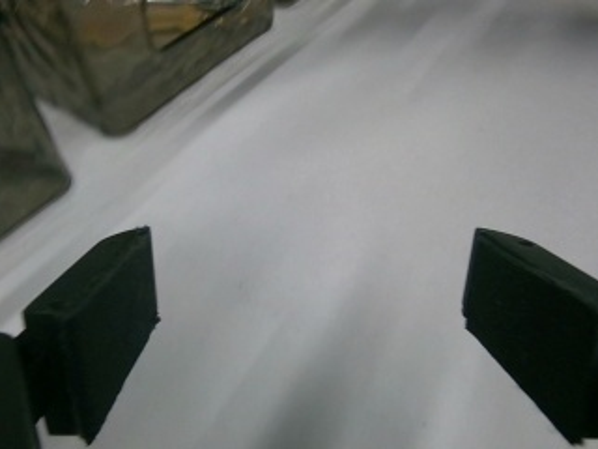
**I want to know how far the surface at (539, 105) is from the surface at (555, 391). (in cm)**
22.8

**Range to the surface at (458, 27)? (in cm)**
30.1

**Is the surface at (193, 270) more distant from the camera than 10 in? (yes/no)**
no

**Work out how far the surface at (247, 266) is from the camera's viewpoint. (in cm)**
16.8

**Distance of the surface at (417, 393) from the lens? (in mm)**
146

